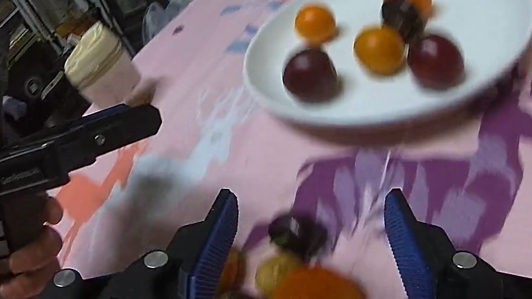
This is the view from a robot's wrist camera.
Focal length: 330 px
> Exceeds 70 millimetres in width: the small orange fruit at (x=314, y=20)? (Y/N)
N
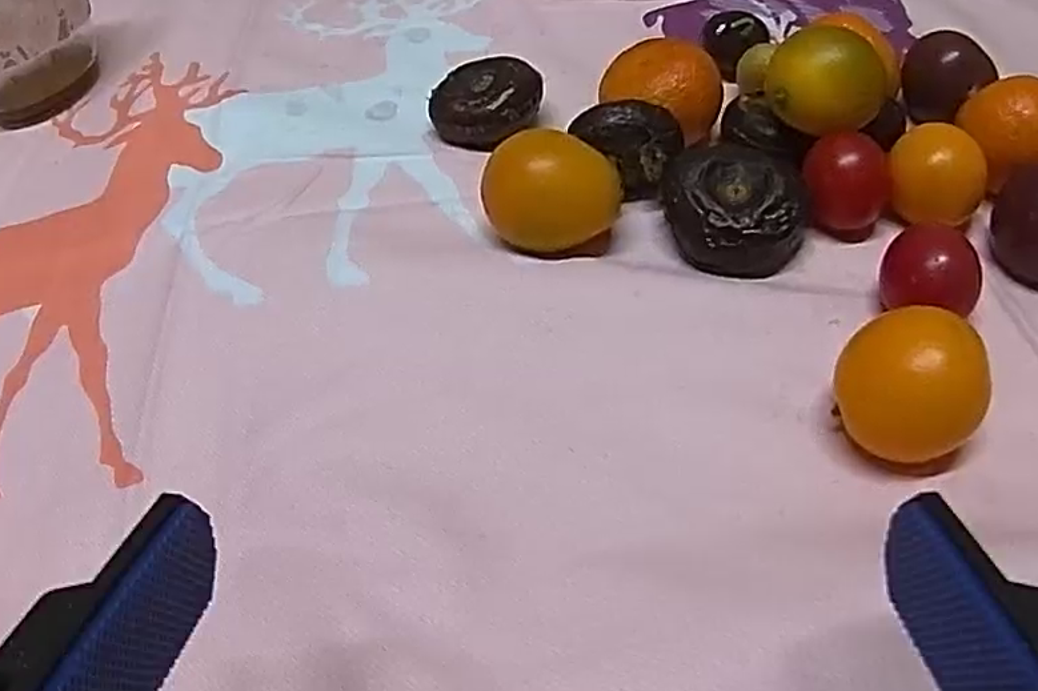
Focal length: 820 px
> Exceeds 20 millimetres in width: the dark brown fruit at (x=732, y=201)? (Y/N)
Y
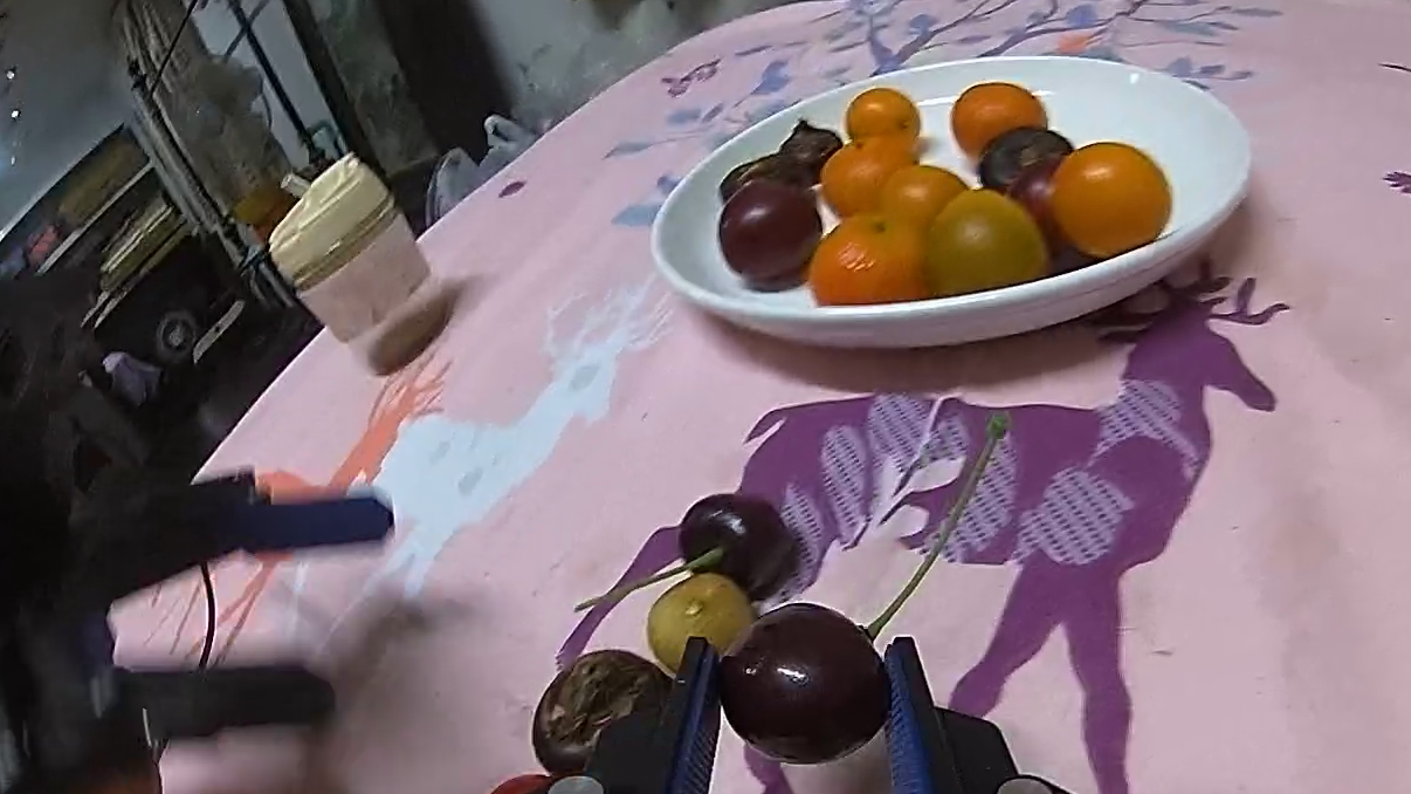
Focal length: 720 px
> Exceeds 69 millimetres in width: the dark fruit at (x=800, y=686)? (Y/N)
N
